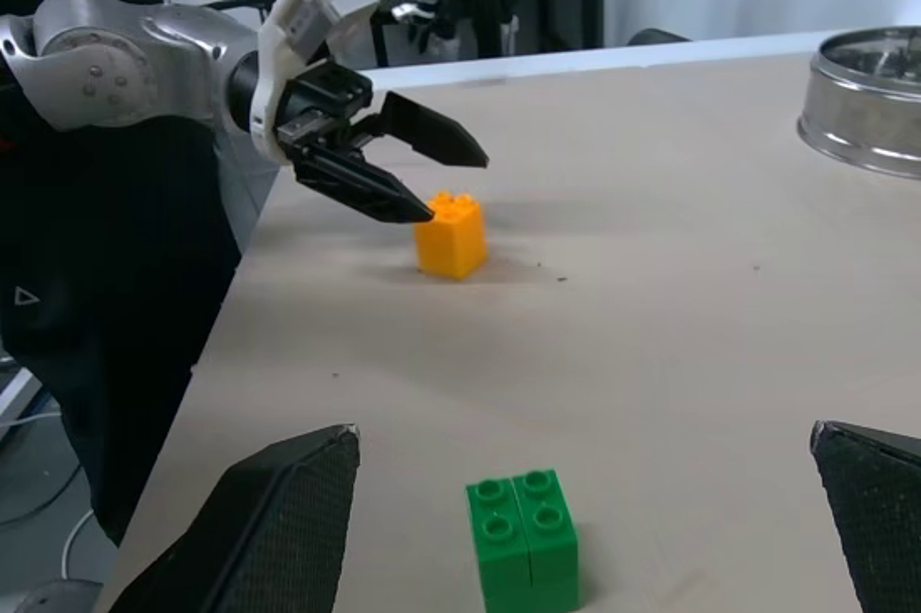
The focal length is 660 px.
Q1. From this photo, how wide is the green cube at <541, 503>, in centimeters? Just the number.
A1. 1.4

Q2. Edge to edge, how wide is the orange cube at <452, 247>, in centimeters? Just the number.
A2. 4.0

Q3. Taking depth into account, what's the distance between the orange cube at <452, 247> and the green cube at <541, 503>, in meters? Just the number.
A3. 0.208

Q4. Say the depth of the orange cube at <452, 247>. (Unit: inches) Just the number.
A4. 14.7

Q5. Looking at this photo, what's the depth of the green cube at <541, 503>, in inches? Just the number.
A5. 7.9

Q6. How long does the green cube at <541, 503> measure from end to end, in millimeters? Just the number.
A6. 33

